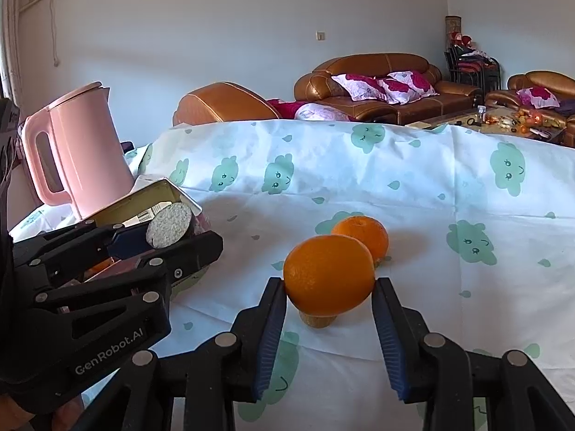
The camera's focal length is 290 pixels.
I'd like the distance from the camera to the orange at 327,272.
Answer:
The camera is 4.3 inches from the orange at 327,272.
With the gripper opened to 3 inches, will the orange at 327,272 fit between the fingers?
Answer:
yes
